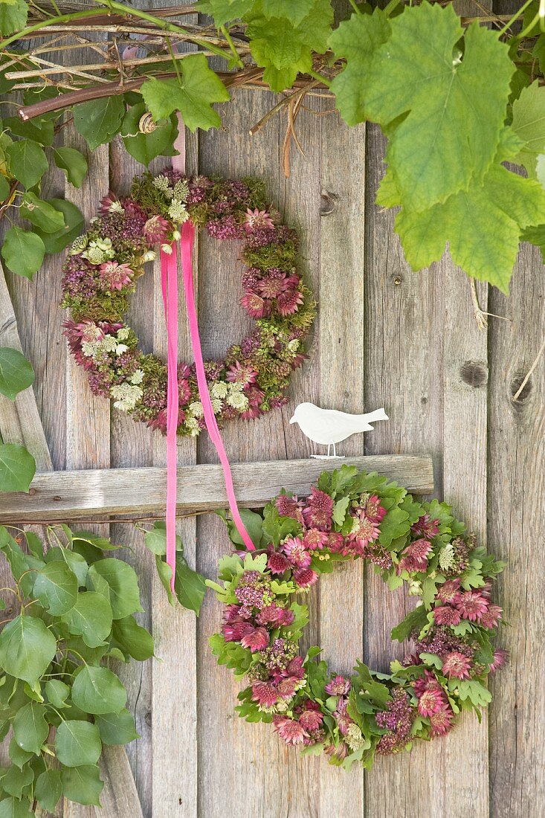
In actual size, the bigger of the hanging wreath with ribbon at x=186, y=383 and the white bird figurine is the hanging wreath with ribbon.
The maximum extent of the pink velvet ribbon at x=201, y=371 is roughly 46.9 centimeters.
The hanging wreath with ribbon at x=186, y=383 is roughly 24.8 centimeters across.
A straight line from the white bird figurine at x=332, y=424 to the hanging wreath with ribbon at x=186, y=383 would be 15.3 centimeters long.
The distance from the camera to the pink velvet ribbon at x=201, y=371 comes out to 96.0 centimeters.
